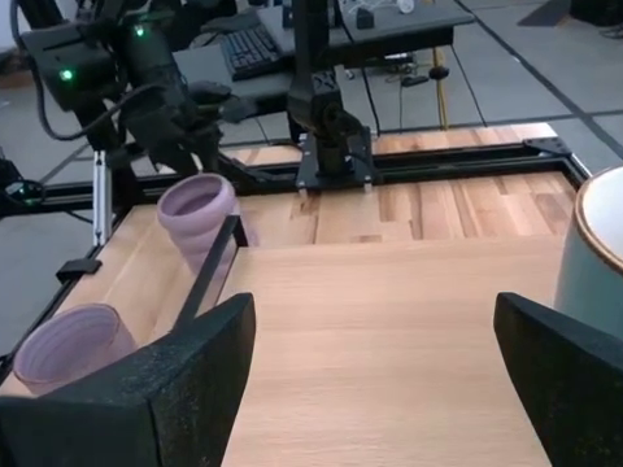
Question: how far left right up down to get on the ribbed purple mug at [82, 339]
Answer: 26 centimetres to the left, 18 centimetres down.

